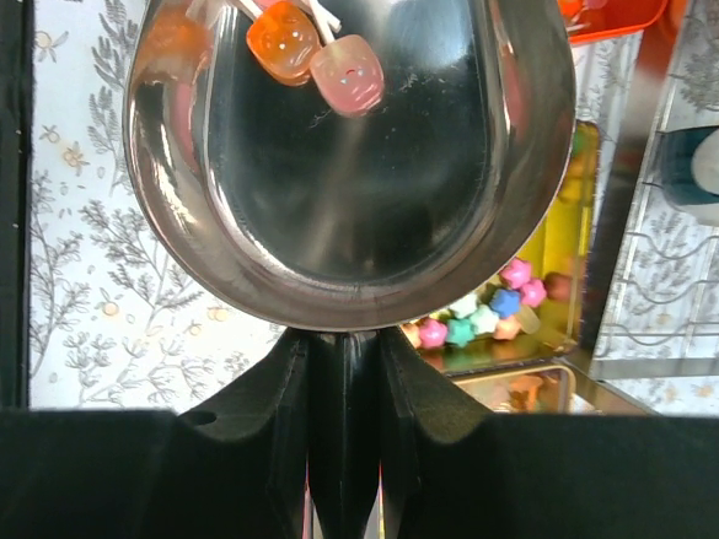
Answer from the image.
How much more distant from the viewpoint is the point at (643, 219) than the scoop at (352, 174)? (in centimeters) Digits only.
22.8
Tell me the distance from the camera to the point at (155, 337). (in centimeters) Digits only.
31.9
Measure how far the scoop at (352, 174) and the point at (155, 337) are from each other. (in centimeters) Digits only.
22.5
